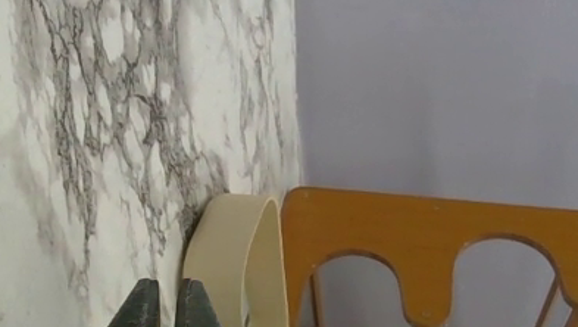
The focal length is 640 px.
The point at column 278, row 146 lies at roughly 0.649m from the camera.
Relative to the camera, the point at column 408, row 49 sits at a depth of 0.693m.
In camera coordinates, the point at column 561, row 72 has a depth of 0.673m.
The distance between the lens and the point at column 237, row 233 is 0.407m.
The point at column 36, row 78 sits 0.236m from the camera.
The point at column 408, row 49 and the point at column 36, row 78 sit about 0.513m from each other.
